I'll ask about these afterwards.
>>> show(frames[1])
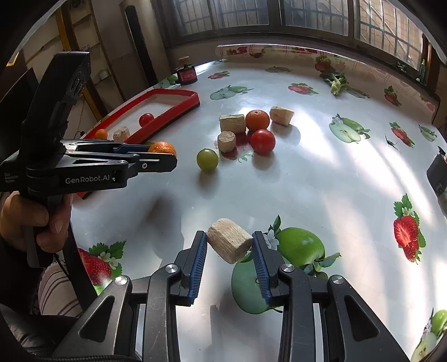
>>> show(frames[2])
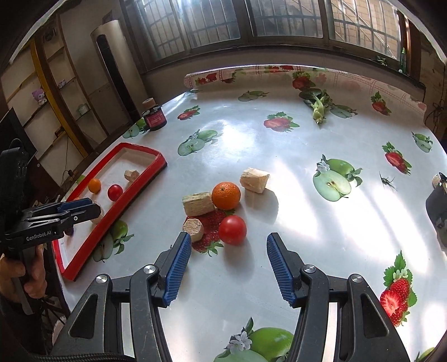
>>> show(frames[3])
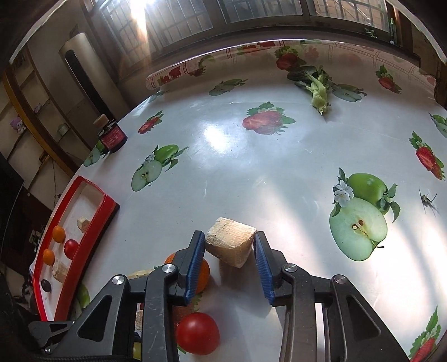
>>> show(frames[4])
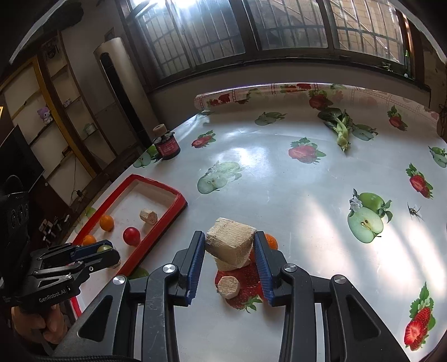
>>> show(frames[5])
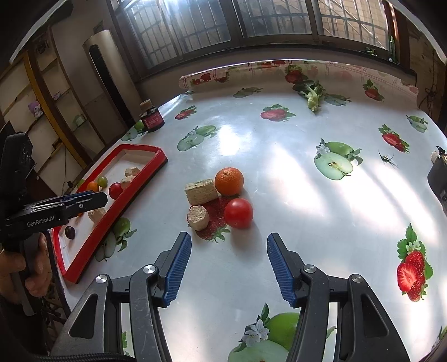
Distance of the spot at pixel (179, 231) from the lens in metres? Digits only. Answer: 0.205
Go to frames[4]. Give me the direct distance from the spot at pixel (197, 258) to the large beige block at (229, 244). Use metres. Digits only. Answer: 0.029
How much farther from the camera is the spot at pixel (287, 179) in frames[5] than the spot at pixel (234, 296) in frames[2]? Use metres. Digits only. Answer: 0.062
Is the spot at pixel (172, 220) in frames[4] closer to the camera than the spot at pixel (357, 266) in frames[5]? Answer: No.
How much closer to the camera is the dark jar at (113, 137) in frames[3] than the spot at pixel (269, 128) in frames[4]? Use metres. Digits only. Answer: 0.094
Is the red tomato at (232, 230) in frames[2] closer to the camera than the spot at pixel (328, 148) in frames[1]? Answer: Yes.
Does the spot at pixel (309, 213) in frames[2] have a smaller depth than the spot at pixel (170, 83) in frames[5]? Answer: Yes.
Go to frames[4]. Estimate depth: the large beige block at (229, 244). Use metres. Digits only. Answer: 0.113
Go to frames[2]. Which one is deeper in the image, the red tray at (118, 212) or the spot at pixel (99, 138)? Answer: spot at pixel (99, 138)
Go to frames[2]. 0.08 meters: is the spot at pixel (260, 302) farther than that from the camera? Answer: Yes.
